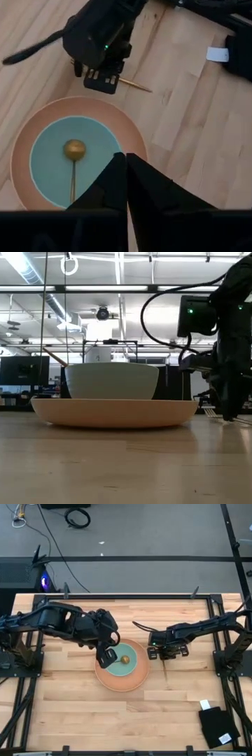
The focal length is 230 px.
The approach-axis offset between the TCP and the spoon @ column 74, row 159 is 28.4 cm.
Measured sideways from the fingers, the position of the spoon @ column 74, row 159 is 7.0 cm left.
